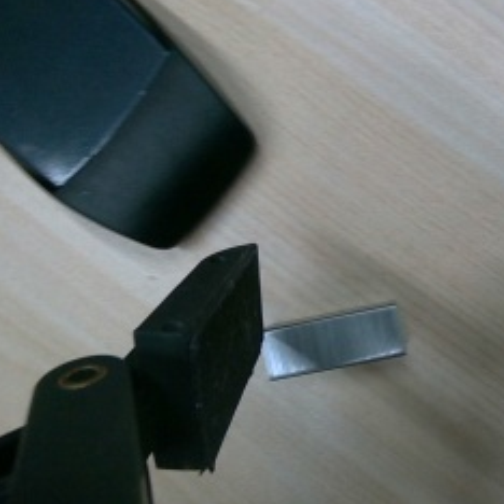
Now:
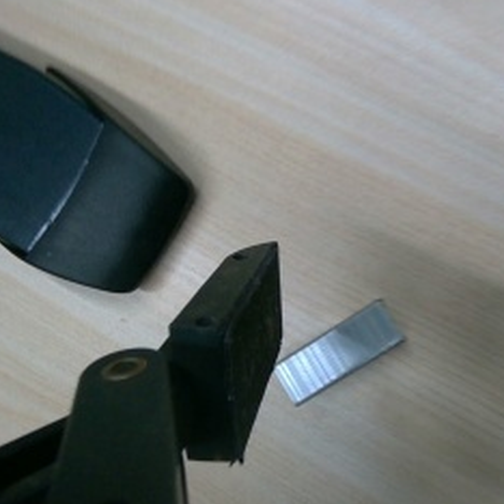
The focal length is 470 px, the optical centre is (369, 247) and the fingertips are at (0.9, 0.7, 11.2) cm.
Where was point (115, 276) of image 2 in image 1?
[153, 229]
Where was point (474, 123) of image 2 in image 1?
out of view
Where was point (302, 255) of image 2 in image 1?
[368, 236]
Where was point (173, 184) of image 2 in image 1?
[234, 134]
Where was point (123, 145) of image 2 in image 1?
[186, 80]
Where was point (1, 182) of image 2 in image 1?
[36, 100]
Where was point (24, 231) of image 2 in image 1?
[57, 162]
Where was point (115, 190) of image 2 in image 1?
[169, 131]
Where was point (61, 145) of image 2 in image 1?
[115, 69]
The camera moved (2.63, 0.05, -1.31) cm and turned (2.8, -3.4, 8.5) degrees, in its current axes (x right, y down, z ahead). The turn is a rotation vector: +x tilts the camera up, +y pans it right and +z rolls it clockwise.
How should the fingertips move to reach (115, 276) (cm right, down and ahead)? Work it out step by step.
Match in image 1: (153, 229)
Lens distortion: small
Corrected for the turn = (153, 229) rotated by (-2.8, 3.4, -8.5) degrees = (187, 281)
Parallax in x = 187 - 115 = 72 px
Pixels from centre = 187 - 369 = -182 px
Depth = (focal length * move right - pixels from centre * move ahead) / parallax = (470 * 2.63 - (-182) * (-1.31)) / 72 = (1236.1 - 238.42) / 72 = 997.68 / 72 = 13.9 cm
Right of the camera = (x - centre x) * depth / focal length = (115 - 369) * 13.9 / 470 = -7.5 cm
Down from the camera = (y - centre y) * depth / focal length = (276 - 247) * 13.9 / 470 = 0.9 cm
Offset = (right, down, depth) - fingertips = (-7.5, 0.9, 13.9) - (0.9, 0.7, 11.2) = (-8.4, 0.2, 2.7) cm
Would the fingertips close on that exact spot? no
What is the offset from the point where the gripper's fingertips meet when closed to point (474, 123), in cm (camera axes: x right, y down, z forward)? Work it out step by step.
Match in image 1: out of view, so can't triangulate
Estimated depth ~ 12.9 cm
Right of the camera = (x - centre x) * depth / focal length = (474 - 369) * 12.9 / 470 = 2.9 cm
Down from the camera = (y - centre y) * depth / focal length = (123 - 247) * 12.9 / 470 = -3.4 cm
Offset = (right, down, depth) - fingertips = (2.9, -3.4, 12.9) - (0.9, 0.7, 11.2) = (2.0, -4.1, 1.7) cm
Would the fingertips close on that exact spot? no
